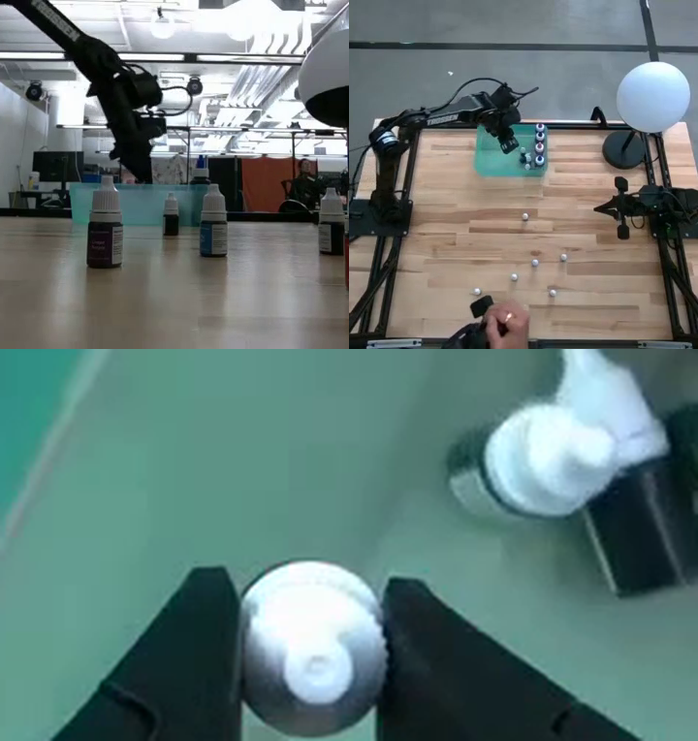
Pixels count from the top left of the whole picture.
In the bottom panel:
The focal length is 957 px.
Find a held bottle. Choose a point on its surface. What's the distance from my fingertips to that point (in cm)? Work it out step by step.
Where the fingertips would meet: pixel (338, 630), depth ≈ 11.0 cm
Held bottle: pixel (310, 671), depth ≈ 8.7 cm
Forward = object depth − fingertip depth = 8.7 − 11.0 = -2.3 cm
Right of the fingertips ≈ -0.4 cm
Down from the fingertips ≈ 0.0 cm
Distance = √(forward² + right² + down²) = √((-2.3)² + (-0.4)² + 0.0²) = 2.3 cm
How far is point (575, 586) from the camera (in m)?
0.19
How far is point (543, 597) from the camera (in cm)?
18.7
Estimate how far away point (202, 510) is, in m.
0.19
